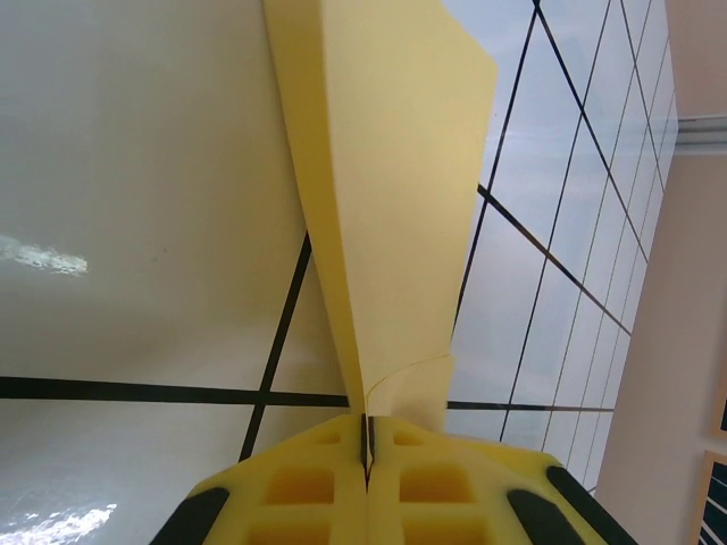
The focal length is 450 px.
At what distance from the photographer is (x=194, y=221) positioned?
4.07 inches

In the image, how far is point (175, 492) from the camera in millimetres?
110

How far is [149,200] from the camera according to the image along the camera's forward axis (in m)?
0.095

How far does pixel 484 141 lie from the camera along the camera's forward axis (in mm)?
200

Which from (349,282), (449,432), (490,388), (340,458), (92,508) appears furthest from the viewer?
(490,388)

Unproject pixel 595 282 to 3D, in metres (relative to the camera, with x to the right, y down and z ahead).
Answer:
(0.207, 0.006, 0.395)

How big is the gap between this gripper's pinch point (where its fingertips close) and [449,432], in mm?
141

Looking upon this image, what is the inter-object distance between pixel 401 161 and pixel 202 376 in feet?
0.301

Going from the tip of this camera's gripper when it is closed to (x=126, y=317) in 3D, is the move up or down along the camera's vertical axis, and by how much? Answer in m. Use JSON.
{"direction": "up", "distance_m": 0.025}

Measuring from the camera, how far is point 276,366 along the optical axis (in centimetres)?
12.9

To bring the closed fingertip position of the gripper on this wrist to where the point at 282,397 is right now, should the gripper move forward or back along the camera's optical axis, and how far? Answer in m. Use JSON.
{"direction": "forward", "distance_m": 0.039}

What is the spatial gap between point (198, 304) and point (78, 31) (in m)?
0.059

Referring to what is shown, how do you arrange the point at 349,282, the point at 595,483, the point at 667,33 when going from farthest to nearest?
the point at 595,483 → the point at 667,33 → the point at 349,282

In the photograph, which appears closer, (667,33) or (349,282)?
(349,282)

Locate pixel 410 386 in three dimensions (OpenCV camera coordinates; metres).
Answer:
(0.019, 0.043, 0.173)

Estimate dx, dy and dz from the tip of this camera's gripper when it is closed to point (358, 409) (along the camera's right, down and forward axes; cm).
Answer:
(-0.2, 0.8, 4.9)

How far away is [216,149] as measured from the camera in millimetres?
104

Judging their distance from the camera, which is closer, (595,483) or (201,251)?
(201,251)

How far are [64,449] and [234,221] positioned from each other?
0.060 m

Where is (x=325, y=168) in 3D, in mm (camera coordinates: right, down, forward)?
(-10, -29, 124)

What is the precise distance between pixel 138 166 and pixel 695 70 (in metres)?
0.675

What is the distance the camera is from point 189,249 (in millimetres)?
103

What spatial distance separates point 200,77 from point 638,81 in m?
0.435

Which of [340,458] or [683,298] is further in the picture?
[683,298]

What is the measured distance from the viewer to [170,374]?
0.105m

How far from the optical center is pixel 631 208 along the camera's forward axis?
462 mm

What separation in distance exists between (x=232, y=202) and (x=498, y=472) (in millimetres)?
82
